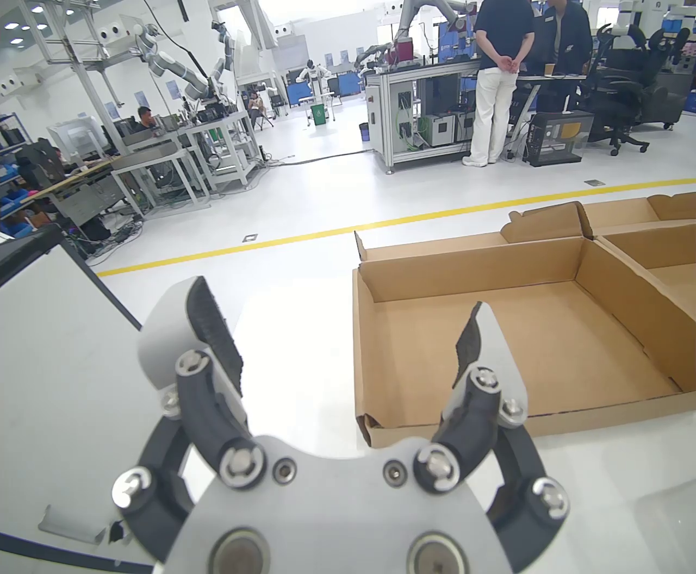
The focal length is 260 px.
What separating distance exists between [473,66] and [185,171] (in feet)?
12.397

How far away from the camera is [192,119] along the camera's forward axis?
10.636 feet

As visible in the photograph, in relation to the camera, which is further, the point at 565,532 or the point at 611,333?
the point at 611,333

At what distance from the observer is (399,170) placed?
2973 millimetres

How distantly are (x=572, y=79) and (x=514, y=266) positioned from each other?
10.793ft

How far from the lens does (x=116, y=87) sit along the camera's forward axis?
3.578m

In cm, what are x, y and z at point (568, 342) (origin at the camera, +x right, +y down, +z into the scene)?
(26.5, 6.0, 28.8)

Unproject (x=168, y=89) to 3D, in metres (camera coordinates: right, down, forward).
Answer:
(-2.790, -3.270, 3.986)

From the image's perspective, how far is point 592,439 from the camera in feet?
0.695

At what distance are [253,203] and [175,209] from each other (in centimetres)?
119.9

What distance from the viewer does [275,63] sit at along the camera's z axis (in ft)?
17.079

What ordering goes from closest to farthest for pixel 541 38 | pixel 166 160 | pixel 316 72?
pixel 541 38
pixel 166 160
pixel 316 72

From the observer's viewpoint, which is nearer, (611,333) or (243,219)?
(611,333)

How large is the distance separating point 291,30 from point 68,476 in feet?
21.458

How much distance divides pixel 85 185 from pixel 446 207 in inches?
155.41

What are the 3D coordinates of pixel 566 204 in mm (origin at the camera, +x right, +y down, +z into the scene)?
(333, -126, 363)

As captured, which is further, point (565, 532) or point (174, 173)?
point (174, 173)

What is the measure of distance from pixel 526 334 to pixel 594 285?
12.7cm

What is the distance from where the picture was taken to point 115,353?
44.8 centimetres

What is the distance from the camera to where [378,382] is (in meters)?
0.268

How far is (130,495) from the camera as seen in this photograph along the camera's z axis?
0.198 feet

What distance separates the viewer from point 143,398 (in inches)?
19.20

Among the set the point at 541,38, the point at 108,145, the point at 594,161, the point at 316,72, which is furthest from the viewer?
the point at 316,72
